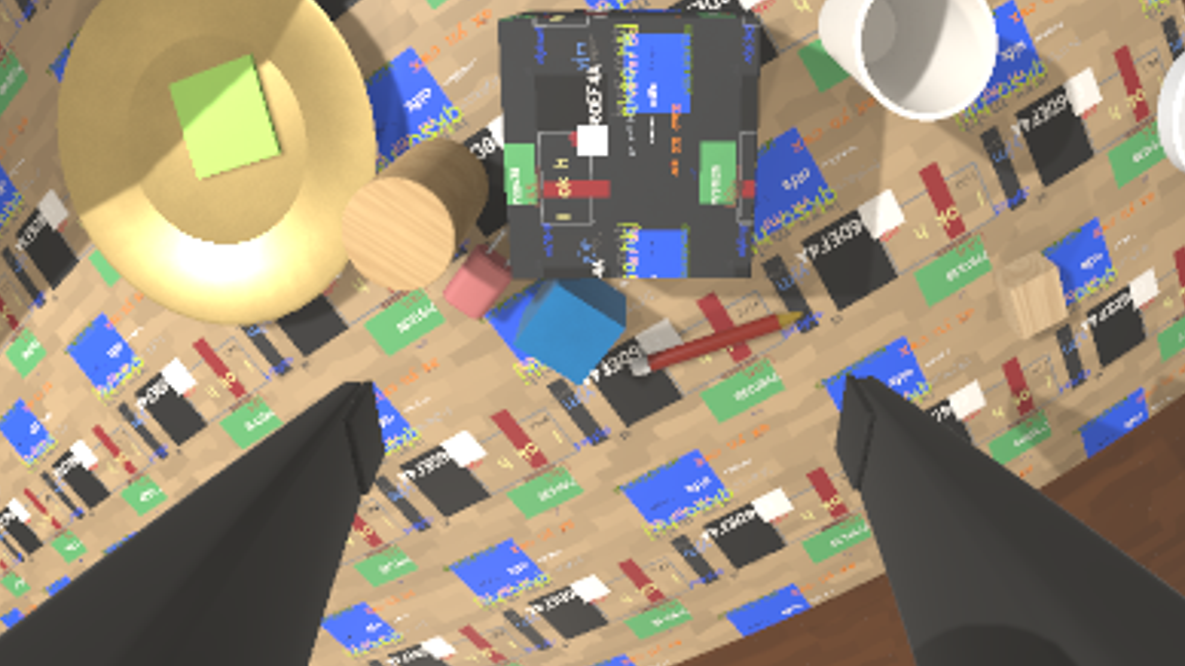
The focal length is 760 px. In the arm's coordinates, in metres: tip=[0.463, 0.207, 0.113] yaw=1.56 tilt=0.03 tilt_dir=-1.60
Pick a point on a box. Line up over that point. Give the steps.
Box: pixel (630, 142)
Going straight down, the gripper lands at: (620, 170)
Gap right in the picture ≈ 0.004 m
Gap up in the picture ≈ 0.012 m
Picture right, in the arm's axes = (cos(yaw), sin(yaw)) = (cos(1.56), sin(1.56)) = (0.011, 1.000)
Picture up, in the arm's axes = (-sin(yaw), cos(yaw)) = (-1.000, 0.011)
Move = gap right × picture right + gap up × picture up = 0.004 × (0.011, 1.000) + 0.012 × (-1.000, 0.011) = (-0.012, 0.004) m
New position = tip + move = (0.463, 0.207) + (-0.012, 0.004) = (0.451, 0.211) m
Distance to move = √((-0.012)² + 0.004²) = 0.013 m
Already lined up (within 0.02 m)? 0.013 < 0.02, so yes
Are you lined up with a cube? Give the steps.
Cube: pixel (572, 325)
Going straight down, the gripper lands at: (620, 170)
Gap right in the picture ≈ -0.027 m
Gap up in the picture ≈ -0.097 m
Picture right, in the arm's axes = (cos(yaw), sin(yaw)) = (cos(1.56), sin(1.56)) = (0.011, 1.000)
Picture up, in the arm's axes = (-sin(yaw), cos(yaw)) = (-1.000, 0.011)
Move = gap right × picture right + gap up × picture up = -0.027 × (0.011, 1.000) + (-0.097) × (-1.000, 0.011) = (0.097, -0.028) m
New position = tip + move = (0.463, 0.207) + (0.097, -0.028) = (0.560, 0.179) m
Distance to move = √(0.097² + (-0.028)²) = 0.101 m
Lined up (within 0.02 m)? 0.101 ≥ 0.02, so no
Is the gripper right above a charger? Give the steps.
Charger: pixel (477, 282)
Going straight down, the gripper lands at: (620, 170)
Gap right in the picture ≈ -0.082 m
Gap up in the picture ≈ -0.083 m
Picture right, in the arm's axes = (cos(yaw), sin(yaw)) = (cos(1.56), sin(1.56)) = (0.011, 1.000)
Picture up, in the arm's axes = (-sin(yaw), cos(yaw)) = (-1.000, 0.011)
Move = gap right × picture right + gap up × picture up = -0.082 × (0.011, 1.000) + (-0.083) × (-1.000, 0.011) = (0.082, -0.083) m
New position = tip + move = (0.463, 0.207) + (0.082, -0.083) = (0.545, 0.124) m
Distance to move = √(0.082² + (-0.083)²) = 0.117 m
Lined up (within 0.02 m)? 0.117 ≥ 0.02, so no
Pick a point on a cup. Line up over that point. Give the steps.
Cup: pixel (914, 38)
Going straight down, the gripper lands at: (620, 170)
Gap right in the picture ≈ 0.152 m
Gap up in the picture ≈ 0.059 m
Picture right, in the arm's axes = (cos(yaw), sin(yaw)) = (cos(1.56), sin(1.56)) = (0.011, 1.000)
Picture up, in the arm's axes = (-sin(yaw), cos(yaw)) = (-1.000, 0.011)
Move = gap right × picture right + gap up × picture up = 0.152 × (0.011, 1.000) + 0.059 × (-1.000, 0.011) = (-0.057, 0.153) m
New position = tip + move = (0.463, 0.207) + (-0.057, 0.153) = (0.406, 0.360) m
Distance to move = √((-0.057)² + 0.153²) = 0.163 m
Already lined up (within 0.02 m)? 0.163 ≥ 0.02, so no
